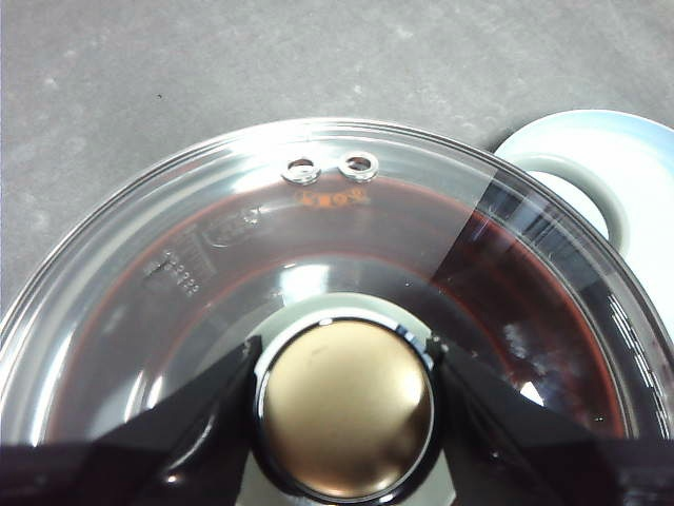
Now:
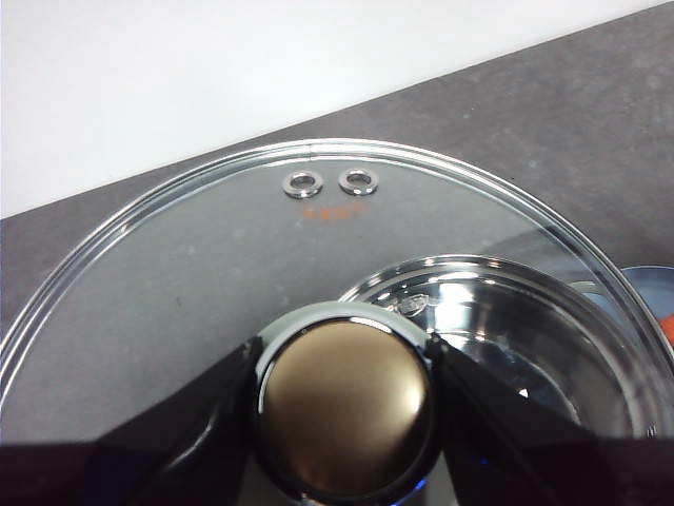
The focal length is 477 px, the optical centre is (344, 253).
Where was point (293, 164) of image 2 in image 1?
moved
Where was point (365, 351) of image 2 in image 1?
moved
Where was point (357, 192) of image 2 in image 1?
moved
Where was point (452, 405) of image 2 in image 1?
on the gripper
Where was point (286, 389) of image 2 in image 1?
moved
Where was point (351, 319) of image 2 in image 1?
moved
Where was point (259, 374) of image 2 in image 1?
moved
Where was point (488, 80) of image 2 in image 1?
out of view
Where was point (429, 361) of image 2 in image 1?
on the gripper
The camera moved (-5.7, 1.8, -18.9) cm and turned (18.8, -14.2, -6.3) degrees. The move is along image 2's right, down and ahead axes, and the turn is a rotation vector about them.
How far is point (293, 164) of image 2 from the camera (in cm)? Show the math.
Match in image 1: it moved, so can't triangulate
Depth by eye ~ 21.5 cm
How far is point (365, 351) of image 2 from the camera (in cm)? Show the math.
Match in image 1: it moved, so can't triangulate
Depth by eye ~ 10.8 cm
